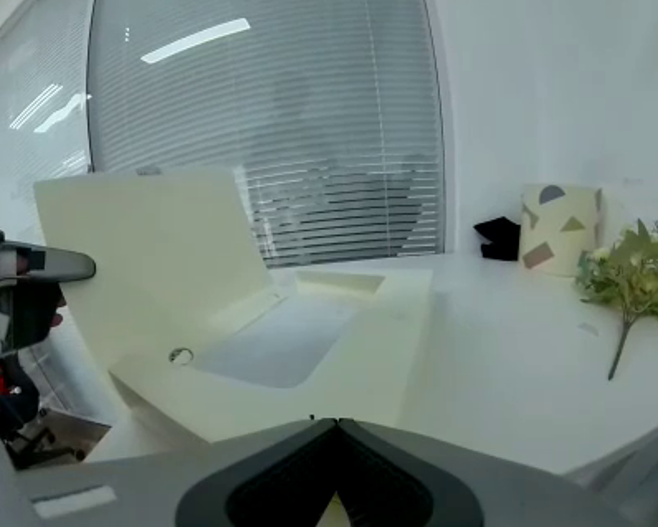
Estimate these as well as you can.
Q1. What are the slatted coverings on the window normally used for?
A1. They are blinds, used to control light and give privacy.

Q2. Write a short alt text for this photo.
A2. A robot gripper faces a pale hinged box on a white table, with a sprig of artificial-looking greenery and a patterned container off to the right.

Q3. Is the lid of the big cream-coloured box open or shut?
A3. The lid is open.

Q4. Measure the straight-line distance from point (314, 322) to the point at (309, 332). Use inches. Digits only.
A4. 1.0

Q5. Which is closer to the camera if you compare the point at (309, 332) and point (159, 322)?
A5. point (159, 322)

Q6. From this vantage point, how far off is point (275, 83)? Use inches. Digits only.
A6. 23.7

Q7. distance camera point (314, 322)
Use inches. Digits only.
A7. 12.2

